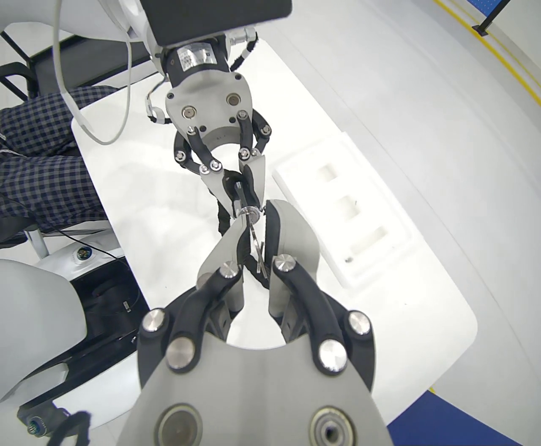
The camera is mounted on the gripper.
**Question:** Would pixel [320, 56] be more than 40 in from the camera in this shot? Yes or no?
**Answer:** yes

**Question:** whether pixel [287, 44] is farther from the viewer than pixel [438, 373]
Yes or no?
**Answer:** yes

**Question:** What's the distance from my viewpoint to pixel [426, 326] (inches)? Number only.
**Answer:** 16.7

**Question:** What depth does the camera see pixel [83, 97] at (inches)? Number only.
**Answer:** 22.1

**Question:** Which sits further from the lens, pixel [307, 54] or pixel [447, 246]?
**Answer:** pixel [307, 54]

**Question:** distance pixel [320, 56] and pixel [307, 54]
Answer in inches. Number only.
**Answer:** 3.6

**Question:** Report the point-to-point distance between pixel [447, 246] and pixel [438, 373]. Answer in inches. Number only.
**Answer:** 38.6

